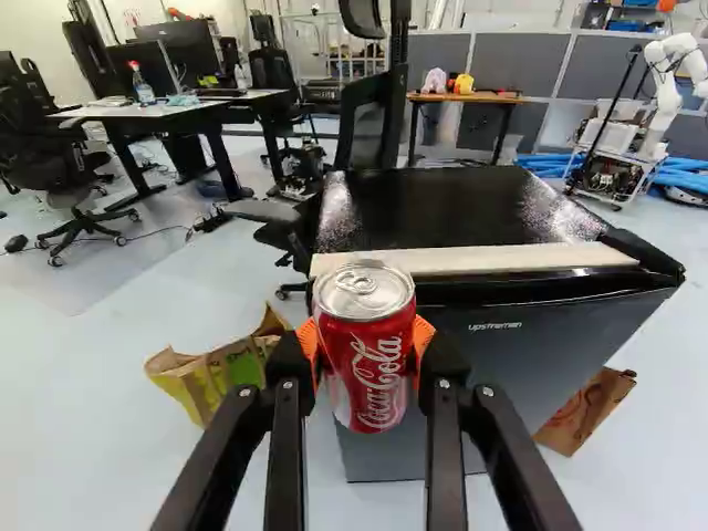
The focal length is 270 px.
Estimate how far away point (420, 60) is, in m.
2.701
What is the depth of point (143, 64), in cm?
168.3
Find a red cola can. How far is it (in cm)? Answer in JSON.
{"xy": [365, 299], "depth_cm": 13.9}
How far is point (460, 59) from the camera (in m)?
2.590
